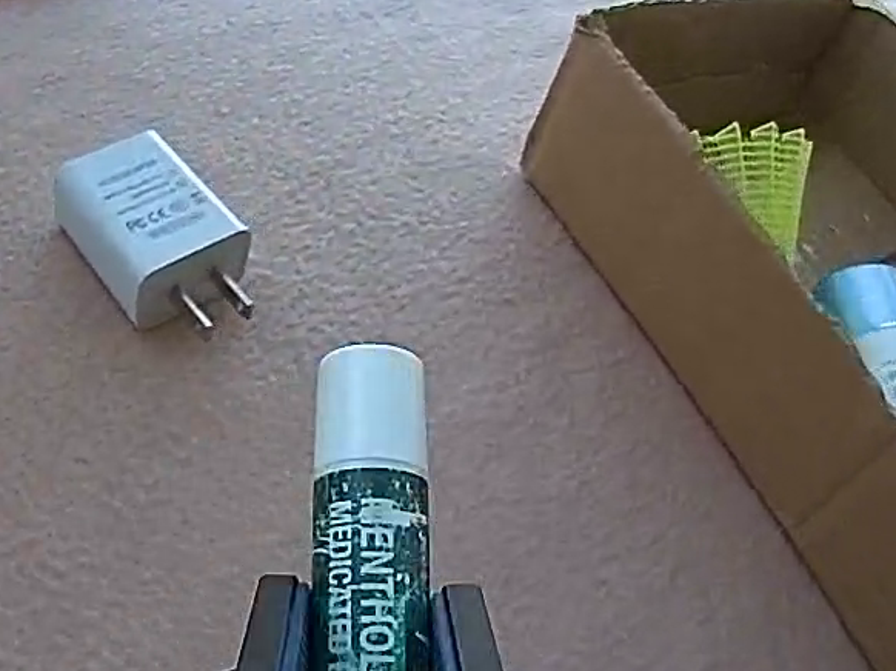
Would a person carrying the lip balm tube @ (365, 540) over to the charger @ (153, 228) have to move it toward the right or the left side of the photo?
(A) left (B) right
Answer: A
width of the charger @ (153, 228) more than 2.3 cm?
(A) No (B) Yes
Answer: B
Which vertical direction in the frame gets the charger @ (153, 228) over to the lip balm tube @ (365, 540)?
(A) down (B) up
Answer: A
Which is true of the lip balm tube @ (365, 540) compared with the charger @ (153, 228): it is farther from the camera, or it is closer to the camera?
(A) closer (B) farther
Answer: A
